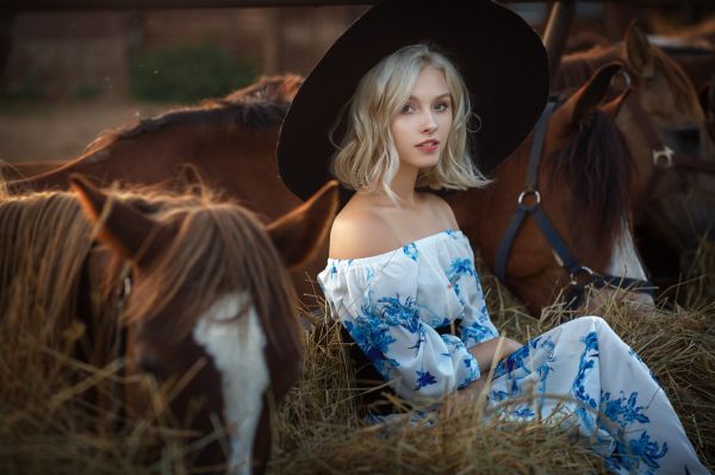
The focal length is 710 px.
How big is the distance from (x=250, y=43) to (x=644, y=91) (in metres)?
9.82

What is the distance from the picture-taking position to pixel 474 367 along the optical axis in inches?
79.4

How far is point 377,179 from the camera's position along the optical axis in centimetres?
214

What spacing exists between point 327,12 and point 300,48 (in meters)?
0.76

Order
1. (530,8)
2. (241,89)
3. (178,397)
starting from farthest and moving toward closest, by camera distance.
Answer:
(530,8)
(241,89)
(178,397)

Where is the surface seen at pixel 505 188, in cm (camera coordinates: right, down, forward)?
(62, -20, 297)

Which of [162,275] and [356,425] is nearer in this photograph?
[162,275]

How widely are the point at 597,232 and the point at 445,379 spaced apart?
1.13m

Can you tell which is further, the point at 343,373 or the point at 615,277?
the point at 615,277

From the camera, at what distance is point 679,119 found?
382 centimetres

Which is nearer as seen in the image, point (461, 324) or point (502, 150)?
point (461, 324)

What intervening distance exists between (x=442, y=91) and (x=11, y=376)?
1382 millimetres

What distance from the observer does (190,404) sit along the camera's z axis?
125 centimetres

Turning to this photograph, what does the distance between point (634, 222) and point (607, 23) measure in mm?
5280

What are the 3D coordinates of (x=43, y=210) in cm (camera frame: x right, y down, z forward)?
(-69, -6, 155)

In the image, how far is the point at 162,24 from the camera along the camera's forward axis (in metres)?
13.5

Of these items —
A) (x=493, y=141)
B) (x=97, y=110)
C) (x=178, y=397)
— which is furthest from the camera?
(x=97, y=110)

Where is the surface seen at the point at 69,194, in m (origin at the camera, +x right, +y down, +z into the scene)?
(-0.64, -0.10, 1.59)

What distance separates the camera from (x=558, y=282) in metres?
2.81

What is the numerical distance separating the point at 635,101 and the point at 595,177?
1086 mm

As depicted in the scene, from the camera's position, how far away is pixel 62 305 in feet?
4.80

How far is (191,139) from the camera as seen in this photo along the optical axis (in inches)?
114

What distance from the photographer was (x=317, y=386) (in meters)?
2.16
